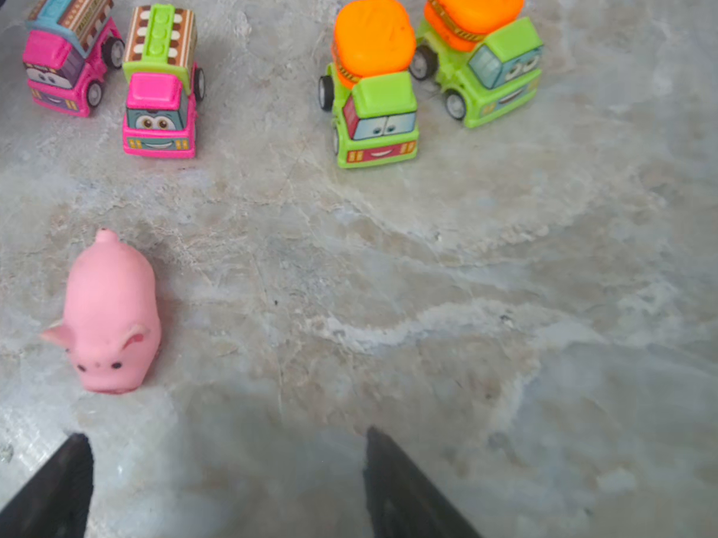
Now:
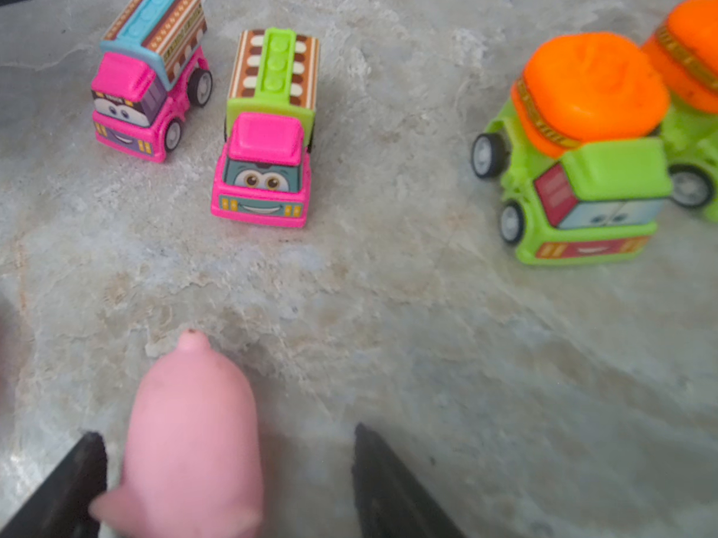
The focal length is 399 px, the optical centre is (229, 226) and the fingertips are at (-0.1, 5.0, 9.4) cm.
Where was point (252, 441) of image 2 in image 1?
[148, 293]
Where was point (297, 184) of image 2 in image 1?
[181, 124]
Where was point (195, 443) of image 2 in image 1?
[105, 294]
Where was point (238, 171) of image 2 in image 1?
[136, 117]
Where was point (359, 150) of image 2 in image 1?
[239, 95]
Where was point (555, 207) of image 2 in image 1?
[350, 125]
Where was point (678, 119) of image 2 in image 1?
[448, 56]
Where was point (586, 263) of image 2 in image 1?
[385, 164]
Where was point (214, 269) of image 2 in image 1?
[130, 194]
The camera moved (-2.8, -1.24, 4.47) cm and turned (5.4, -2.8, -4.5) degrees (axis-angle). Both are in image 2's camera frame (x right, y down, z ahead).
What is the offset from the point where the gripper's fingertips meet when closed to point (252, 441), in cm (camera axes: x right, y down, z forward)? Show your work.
Same point in image 1: (148, 293)
Lens distortion: small
Without the rotation = (148, 293) rotated by (-5.4, 2.8, 4.5) degrees = (160, 326)
Disparity in y = 326 - 441 = -115 px
Pixels from centre = 326 - 226 = 100 px
Depth = (focal length × move down - pixels from centre × move ahead) / disparity = (399 × (-1.24) - 100 × 4.47) / (-115) = (-494.76 - 447) / (-115) = -941.76 / (-115) = 8.2 cm
Right of the camera ≈ 0.5 cm
Down from the camera ≈ 4.1 cm
From the fingertips = (right, down, depth) - fingertips = (0.5, 4.1, 8.2) - (-0.1, 5.0, 9.4) = (0.6, -0.9, -1.2) cm
Would the fingertips close on that exact spot? maybe
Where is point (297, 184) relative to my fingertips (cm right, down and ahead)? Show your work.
Same point in image 1: (181, 124)
Lens distortion: small
Without the rotation = (181, 124) rotated by (-5.4, 2.8, 4.5) degrees = (208, 161)
Disparity in x = 208 - 297 = -89 px
Pixels from centre = 208 - 229 = -21 px
Depth = (focal length × move right - pixels from centre × move ahead) / disparity = (399 × (-2.8) - (-21) × 4.47) / (-89) = (-1117.2 - (-93.87)) / (-89) = -1023.33 / (-89) = 11.5 cm
Right of the camera = (x - centre x) × depth / focal length = (297 - 229) × 11.5 / 399 = 2.0 cm
Down from the camera = (y - centre y) × depth / focal length = (184 - 226) × 11.5 / 399 = -1.2 cm
From the fingertips = (right, down, depth) - fingertips = (2.0, -1.2, 11.5) - (-0.1, 5.0, 9.4) = (2.1, -6.2, 2.1) cm
Would the fingertips close on that exact spot? no
